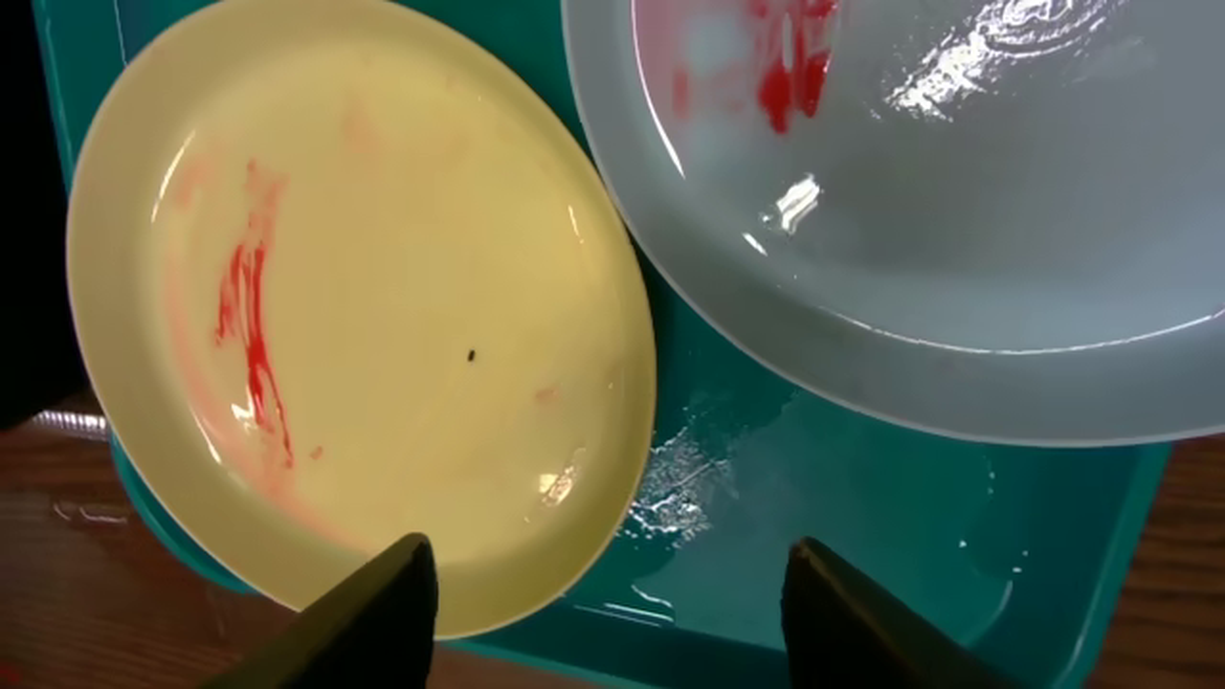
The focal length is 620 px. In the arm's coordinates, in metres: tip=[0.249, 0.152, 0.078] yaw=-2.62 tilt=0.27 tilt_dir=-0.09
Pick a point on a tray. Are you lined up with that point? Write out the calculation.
Tray: at (992, 529)
Spot straight below the gripper: (674, 389)
Error right in the image ≈ 0.085 m
Error up in the image ≈ -0.030 m
Image right, in the arm's axes = (cos(yaw), sin(yaw)) = (cos(-2.62), sin(-2.62)) = (-0.867, -0.498)
Image up, in the arm's axes = (-sin(yaw), cos(yaw)) = (0.498, -0.867)
Move = error right × image right + error up × image up = 0.085 × (-0.867, -0.498) + (-0.030) × (0.498, -0.867) = (-0.089, -0.016) m
New position = tip + move = (0.249, 0.152) + (-0.089, -0.016) = (0.160, 0.136) m
Distance to move = √((-0.089)² + (-0.016)²) = 0.090 m
Lined up (within 0.02 m)? 0.090 ≥ 0.02, so no
